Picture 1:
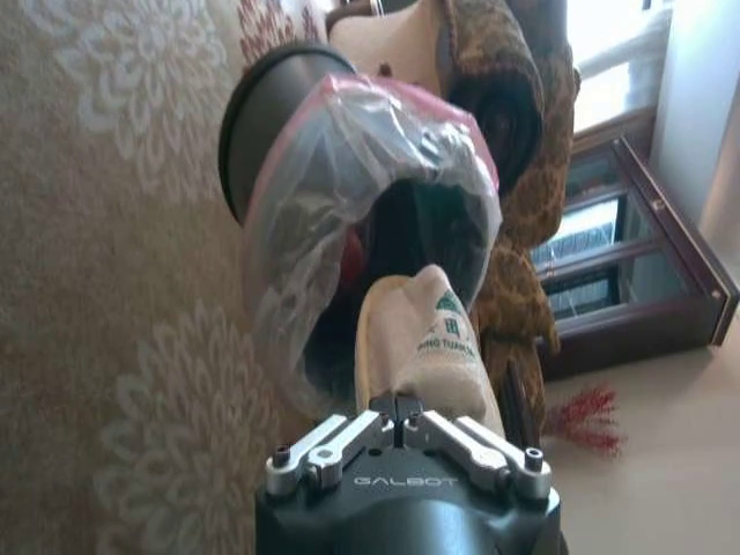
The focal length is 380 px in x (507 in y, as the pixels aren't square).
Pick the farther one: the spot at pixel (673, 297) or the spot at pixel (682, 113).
The spot at pixel (682, 113)
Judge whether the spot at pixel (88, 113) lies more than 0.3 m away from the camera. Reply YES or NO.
YES
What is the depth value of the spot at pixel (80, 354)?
Roughly 0.43 m
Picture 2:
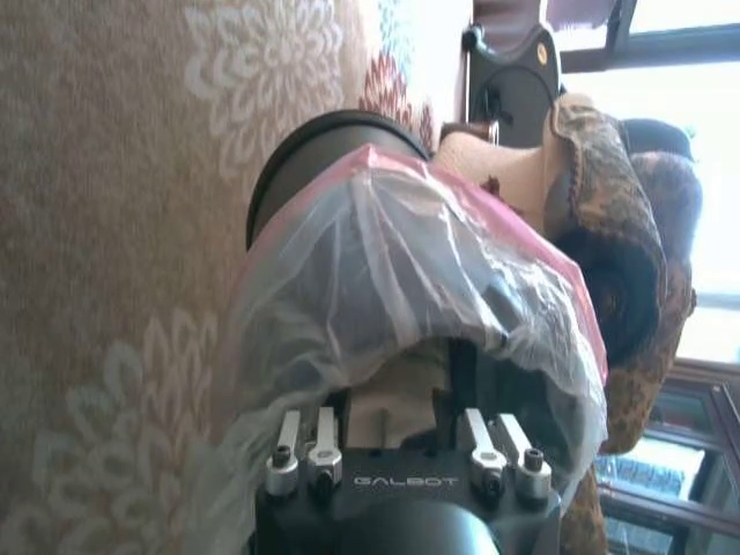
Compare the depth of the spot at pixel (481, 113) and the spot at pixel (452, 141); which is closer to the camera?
The spot at pixel (452, 141)
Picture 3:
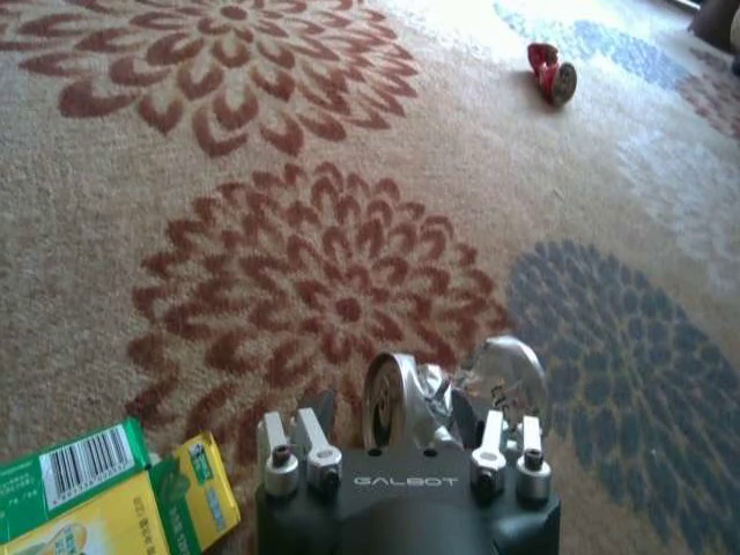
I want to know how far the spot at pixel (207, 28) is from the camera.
Roughly 0.51 m
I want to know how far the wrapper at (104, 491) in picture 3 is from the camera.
Roughly 0.18 m
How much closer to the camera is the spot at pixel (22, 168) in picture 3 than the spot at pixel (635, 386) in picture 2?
1.10 m
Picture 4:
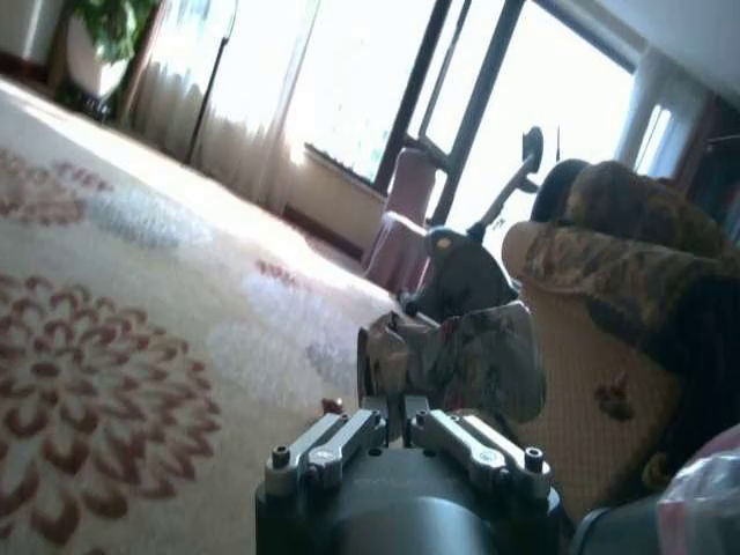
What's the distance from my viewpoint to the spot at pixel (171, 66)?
Roughly 2.91 m
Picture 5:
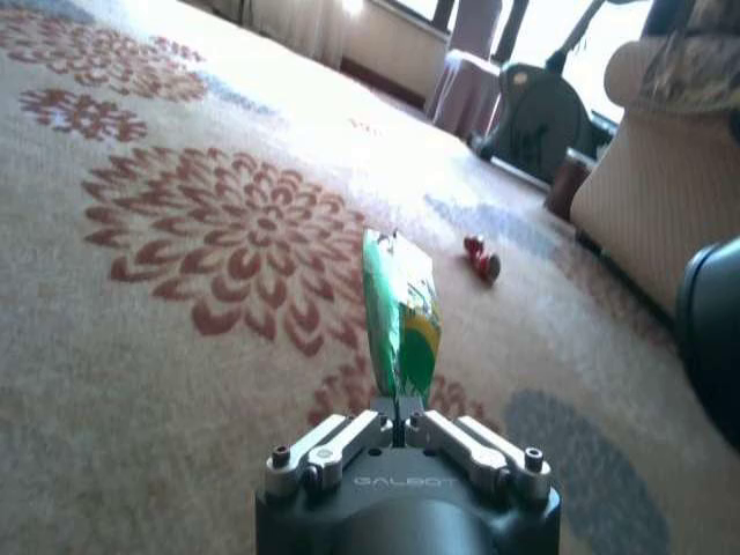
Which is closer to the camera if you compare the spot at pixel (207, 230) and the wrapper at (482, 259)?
The spot at pixel (207, 230)
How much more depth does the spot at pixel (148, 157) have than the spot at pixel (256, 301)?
Roughly 0.18 m
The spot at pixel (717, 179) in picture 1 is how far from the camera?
Roughly 2.65 m
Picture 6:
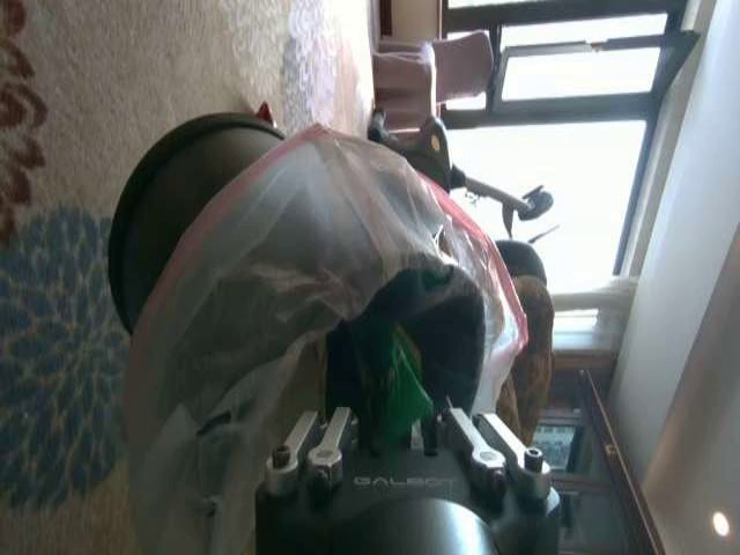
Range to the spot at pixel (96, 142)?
Roughly 0.44 m
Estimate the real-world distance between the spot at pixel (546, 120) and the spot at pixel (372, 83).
Roughly 1.66 m
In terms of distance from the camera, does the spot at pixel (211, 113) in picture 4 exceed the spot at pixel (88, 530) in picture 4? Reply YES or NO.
YES
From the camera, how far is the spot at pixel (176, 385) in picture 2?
Roughly 0.48 m
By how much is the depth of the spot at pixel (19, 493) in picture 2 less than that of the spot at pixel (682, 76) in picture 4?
2.94 m
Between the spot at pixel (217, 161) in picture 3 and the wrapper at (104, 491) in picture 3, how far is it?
Roughly 0.24 m
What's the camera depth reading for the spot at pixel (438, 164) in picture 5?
Roughly 1.73 m
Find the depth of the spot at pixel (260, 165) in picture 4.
Roughly 3.05 m
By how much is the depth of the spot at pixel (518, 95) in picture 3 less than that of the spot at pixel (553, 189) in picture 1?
1.01 m
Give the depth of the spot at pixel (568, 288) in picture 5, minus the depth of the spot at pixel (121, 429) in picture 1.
0.68 m
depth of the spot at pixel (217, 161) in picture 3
Roughly 0.36 m
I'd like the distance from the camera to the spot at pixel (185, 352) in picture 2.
Roughly 0.49 m
